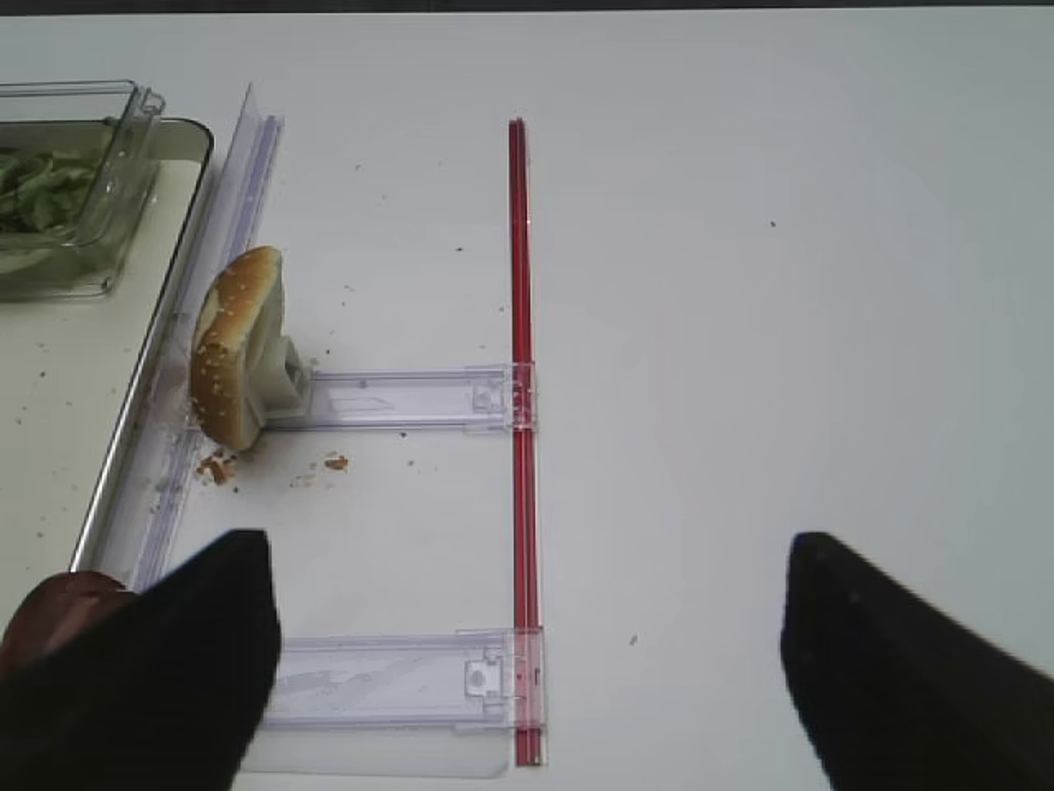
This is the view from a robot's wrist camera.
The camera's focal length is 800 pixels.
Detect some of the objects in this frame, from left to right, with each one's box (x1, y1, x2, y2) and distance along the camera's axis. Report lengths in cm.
1. clear plastic container: [0, 81, 163, 300], 47.3 cm
2. green leafy vegetable: [0, 148, 102, 236], 45.9 cm
3. dark red round object: [0, 572, 135, 677], 28.6 cm
4. beige metal-rimmed tray: [0, 120, 212, 623], 41.5 cm
5. red strip: [509, 119, 542, 766], 35.4 cm

